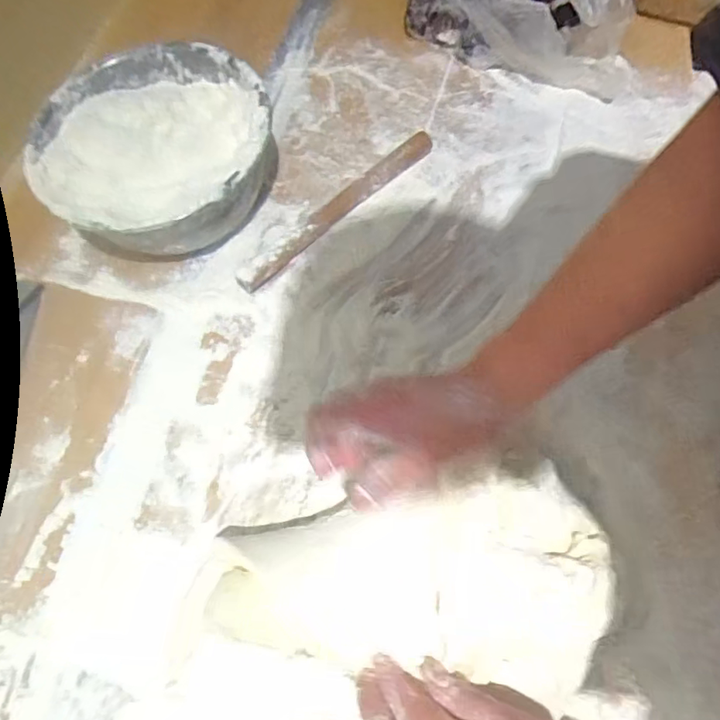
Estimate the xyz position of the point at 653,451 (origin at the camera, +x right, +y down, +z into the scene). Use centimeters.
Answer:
(24.4, 7.6, 44.6)

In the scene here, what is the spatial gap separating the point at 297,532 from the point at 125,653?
6.44 inches

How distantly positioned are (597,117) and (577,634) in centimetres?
52.4

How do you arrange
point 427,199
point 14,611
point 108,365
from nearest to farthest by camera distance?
point 14,611 → point 108,365 → point 427,199

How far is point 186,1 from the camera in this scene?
2.196ft

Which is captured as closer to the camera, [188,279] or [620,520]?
[620,520]

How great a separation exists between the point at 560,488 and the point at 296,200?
1.182 ft

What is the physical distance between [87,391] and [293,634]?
28.2 centimetres

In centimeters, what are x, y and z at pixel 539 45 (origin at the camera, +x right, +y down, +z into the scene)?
(19.4, -34.1, 58.1)

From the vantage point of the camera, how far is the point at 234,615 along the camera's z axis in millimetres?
340

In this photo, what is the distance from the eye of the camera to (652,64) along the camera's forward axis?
0.60 metres

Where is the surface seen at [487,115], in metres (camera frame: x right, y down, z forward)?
(0.139, -0.266, 0.584)

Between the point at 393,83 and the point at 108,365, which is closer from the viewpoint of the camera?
the point at 108,365

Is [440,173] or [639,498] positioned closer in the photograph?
[639,498]

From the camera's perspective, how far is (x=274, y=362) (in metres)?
0.47

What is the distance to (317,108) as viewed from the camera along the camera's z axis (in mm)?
583

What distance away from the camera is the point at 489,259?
0.52 metres

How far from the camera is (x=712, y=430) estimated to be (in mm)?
443

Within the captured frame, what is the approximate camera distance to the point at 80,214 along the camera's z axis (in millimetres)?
433

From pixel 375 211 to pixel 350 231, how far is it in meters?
0.03

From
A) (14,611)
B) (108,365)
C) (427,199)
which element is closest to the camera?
(14,611)

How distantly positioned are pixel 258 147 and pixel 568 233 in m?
0.31

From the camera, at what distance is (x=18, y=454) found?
454 millimetres
